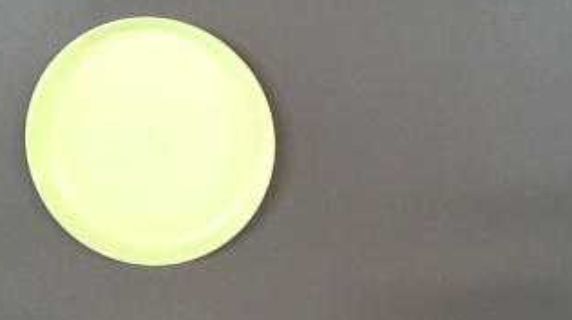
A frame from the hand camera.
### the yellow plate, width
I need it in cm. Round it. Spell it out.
eighteen centimetres

